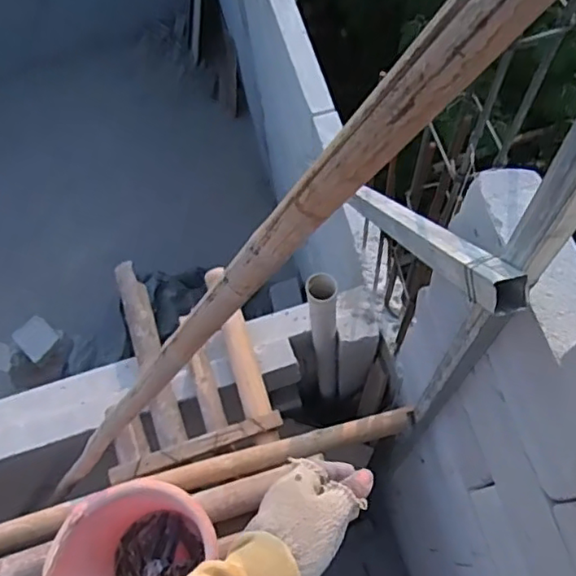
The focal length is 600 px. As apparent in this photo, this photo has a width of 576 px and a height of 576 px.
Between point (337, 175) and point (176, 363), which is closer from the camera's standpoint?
point (337, 175)

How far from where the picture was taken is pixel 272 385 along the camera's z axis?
1.433m

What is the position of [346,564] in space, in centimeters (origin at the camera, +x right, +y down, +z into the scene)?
(26.3, 124.7, 258.2)

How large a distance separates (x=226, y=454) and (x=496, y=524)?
1.878 ft

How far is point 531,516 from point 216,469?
0.674 metres

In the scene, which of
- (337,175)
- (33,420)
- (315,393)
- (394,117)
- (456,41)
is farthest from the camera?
(315,393)

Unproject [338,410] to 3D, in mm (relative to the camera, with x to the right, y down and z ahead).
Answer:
(167, 400, 1898)

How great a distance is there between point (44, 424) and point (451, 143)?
1.105m

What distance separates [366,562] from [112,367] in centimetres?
166.9

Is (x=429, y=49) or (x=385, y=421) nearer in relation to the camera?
(x=429, y=49)

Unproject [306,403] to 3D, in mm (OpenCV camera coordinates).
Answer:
(59, 361, 1818)

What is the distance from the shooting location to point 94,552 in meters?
1.042

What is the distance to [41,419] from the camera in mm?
1411

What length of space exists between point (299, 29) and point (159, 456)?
1274 millimetres

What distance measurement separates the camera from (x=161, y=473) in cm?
123.6

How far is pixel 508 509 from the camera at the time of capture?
86.7 centimetres

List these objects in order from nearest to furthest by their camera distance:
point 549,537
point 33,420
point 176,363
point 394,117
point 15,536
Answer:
point 394,117 < point 176,363 < point 549,537 < point 15,536 < point 33,420

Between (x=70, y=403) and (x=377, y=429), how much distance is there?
29.03 inches

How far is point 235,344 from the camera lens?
139.7 cm

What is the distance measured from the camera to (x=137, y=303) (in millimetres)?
1440

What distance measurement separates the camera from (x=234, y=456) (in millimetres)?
1252

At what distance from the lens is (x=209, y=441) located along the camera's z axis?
1.253m

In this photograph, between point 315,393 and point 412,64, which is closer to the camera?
point 412,64
